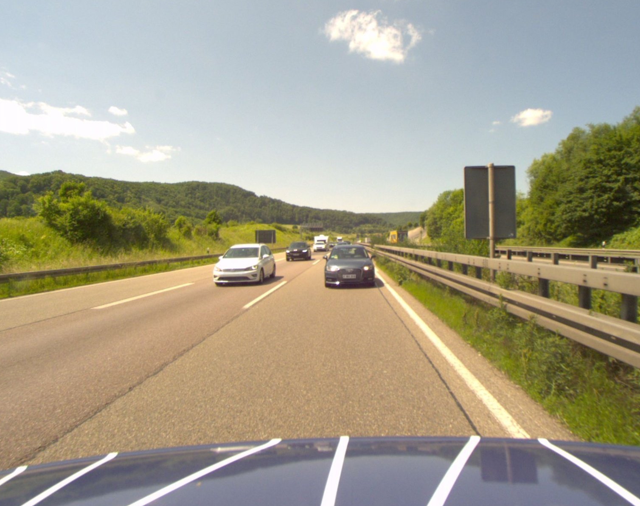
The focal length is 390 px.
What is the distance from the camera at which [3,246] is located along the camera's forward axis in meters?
22.4

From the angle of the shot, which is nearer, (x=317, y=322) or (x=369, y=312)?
(x=317, y=322)

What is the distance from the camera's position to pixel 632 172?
32412 mm

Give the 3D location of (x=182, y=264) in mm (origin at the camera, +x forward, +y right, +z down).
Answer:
(28188, -9536, 797)

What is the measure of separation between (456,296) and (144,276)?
1837cm

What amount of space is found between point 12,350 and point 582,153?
47.4 m

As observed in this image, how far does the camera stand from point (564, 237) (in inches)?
1703

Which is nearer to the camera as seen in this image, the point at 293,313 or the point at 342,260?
the point at 293,313

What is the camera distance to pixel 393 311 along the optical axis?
8.91 meters

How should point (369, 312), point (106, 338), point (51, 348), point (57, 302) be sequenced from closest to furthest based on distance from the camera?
1. point (51, 348)
2. point (106, 338)
3. point (369, 312)
4. point (57, 302)

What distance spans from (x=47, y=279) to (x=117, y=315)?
777 cm

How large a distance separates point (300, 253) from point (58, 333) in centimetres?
2429

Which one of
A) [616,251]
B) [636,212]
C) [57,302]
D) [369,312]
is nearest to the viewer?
[369,312]

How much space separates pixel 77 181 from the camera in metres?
39.7

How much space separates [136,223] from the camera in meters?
32.1

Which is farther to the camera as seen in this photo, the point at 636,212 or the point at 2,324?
the point at 636,212

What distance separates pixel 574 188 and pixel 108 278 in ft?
129

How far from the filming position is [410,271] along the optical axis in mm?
15649

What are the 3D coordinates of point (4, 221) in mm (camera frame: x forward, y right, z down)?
(25626, -19545, -2020)

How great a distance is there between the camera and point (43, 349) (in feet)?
22.8

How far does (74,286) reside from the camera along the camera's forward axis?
16715mm

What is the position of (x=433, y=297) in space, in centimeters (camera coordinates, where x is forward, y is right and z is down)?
(956, 291, 111)

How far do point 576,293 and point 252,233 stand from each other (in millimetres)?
74686
